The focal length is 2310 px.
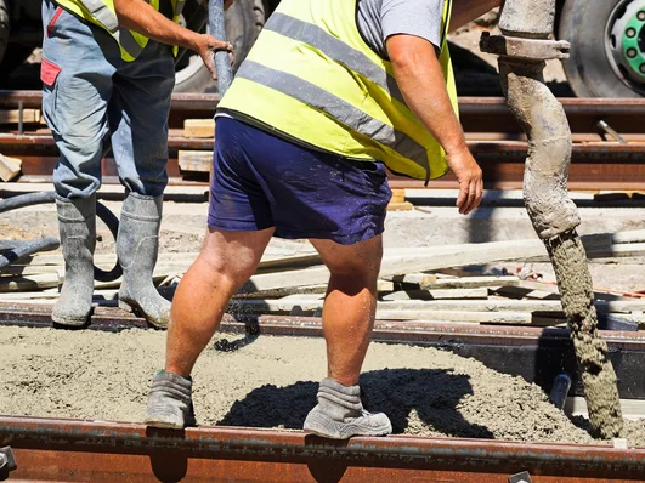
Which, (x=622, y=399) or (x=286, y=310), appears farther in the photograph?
(x=286, y=310)

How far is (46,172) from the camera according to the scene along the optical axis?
655 inches

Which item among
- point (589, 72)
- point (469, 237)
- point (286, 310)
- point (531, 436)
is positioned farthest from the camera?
point (589, 72)

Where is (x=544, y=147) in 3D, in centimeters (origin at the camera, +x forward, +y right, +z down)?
(811, 78, -33)

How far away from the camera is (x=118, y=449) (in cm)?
749

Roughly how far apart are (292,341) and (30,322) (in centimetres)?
134

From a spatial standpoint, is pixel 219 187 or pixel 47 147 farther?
pixel 47 147

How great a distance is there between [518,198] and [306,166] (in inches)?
350

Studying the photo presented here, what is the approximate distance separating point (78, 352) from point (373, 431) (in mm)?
2507

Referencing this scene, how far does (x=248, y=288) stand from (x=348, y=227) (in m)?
5.06

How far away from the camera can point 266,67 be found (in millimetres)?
7271

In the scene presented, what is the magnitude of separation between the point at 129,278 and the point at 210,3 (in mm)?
1788

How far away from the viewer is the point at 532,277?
1462 centimetres

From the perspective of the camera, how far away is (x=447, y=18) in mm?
7134

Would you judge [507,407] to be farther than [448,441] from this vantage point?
Yes

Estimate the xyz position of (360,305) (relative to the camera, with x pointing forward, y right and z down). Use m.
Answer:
(7.46, 0.12, 0.21)

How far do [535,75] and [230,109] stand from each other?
132 centimetres

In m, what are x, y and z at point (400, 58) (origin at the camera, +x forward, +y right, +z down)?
(6.79, 0.23, -0.54)

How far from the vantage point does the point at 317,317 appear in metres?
11.1

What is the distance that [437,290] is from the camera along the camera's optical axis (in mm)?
12770

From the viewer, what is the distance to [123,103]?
34.8ft

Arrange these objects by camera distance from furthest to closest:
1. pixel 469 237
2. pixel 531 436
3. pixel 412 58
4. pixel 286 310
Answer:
pixel 469 237
pixel 286 310
pixel 531 436
pixel 412 58

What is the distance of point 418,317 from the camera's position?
11841 millimetres
